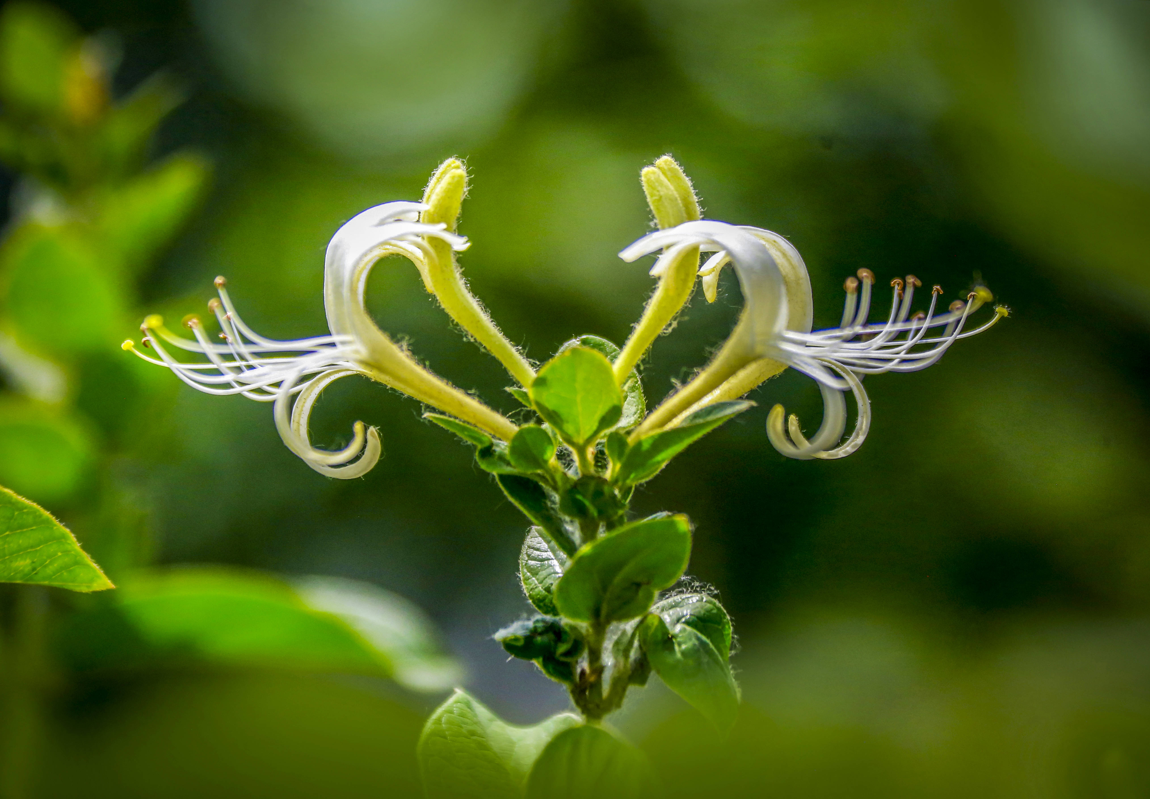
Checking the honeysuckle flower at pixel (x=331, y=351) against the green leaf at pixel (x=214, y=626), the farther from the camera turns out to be the green leaf.
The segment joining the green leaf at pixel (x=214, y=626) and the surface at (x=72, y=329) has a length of 0.069m.
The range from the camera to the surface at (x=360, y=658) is 0.142m.
